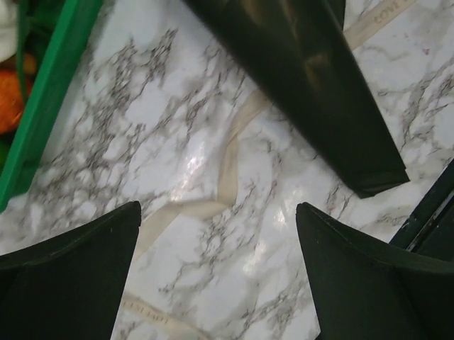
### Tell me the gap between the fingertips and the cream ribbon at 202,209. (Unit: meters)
I'd put it at 0.218 meters.

